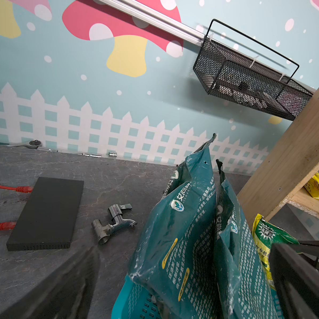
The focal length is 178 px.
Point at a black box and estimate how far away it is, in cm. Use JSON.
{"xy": [45, 212], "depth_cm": 38.2}
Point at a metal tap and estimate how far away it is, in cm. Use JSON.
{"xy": [113, 222], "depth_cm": 44.1}
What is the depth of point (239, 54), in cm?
53.6
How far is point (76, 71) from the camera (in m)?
0.474
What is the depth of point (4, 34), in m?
0.396
